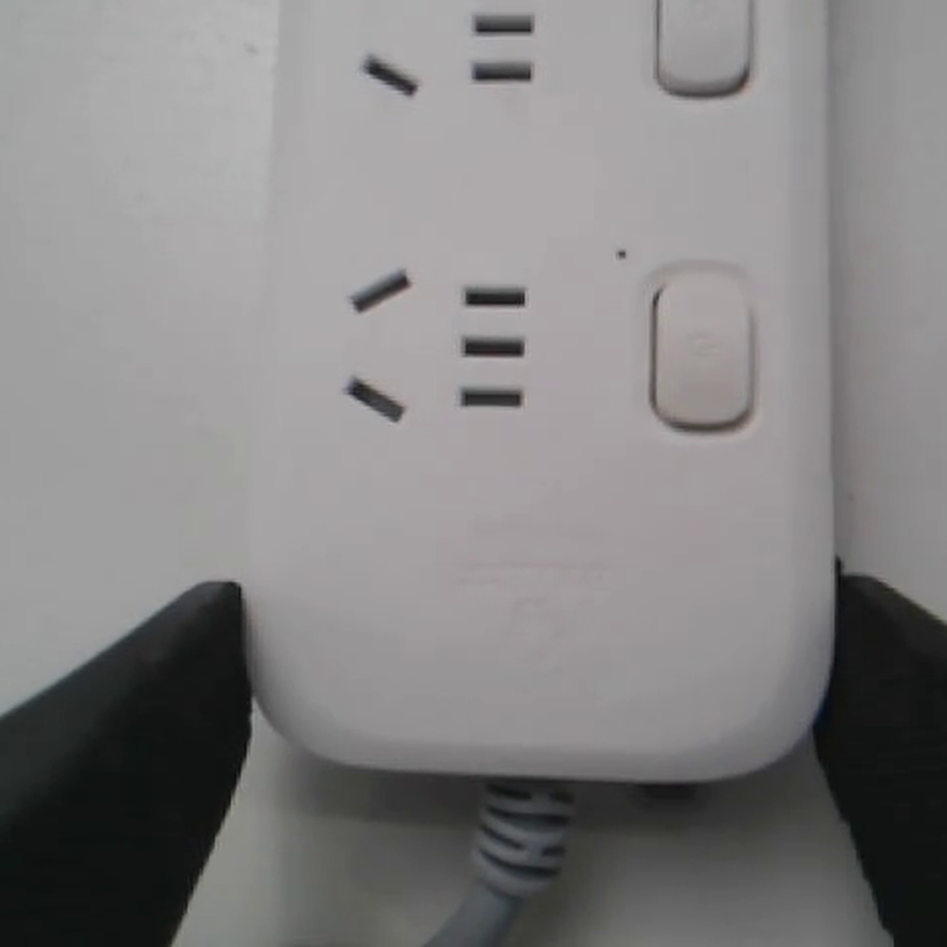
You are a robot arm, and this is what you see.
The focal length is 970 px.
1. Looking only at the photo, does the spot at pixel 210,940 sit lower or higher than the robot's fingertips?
The spot at pixel 210,940 is lower in the photo.
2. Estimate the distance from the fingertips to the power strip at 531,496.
The fingertips are 2.5 centimeters from the power strip at 531,496.
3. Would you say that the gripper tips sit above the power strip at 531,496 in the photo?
No.
